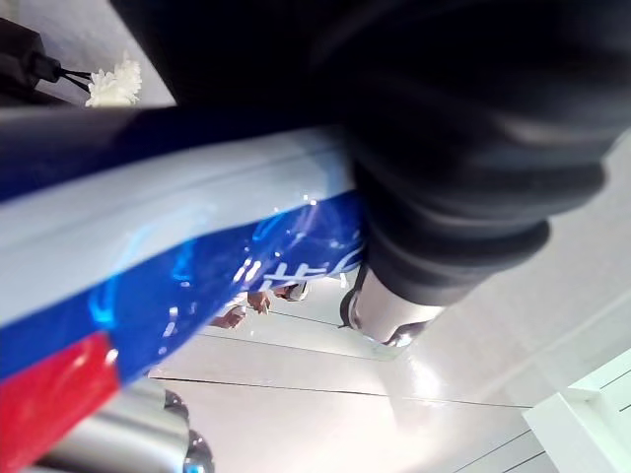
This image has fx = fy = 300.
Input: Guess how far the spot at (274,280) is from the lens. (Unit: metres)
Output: 0.074 metres
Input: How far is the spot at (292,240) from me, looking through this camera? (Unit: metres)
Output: 0.071 metres
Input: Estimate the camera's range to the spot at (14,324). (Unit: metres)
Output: 0.052 metres
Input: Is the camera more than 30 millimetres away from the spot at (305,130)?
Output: yes
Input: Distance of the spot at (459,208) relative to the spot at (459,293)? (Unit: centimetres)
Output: 4.5 centimetres
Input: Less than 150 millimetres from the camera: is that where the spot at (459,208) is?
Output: yes
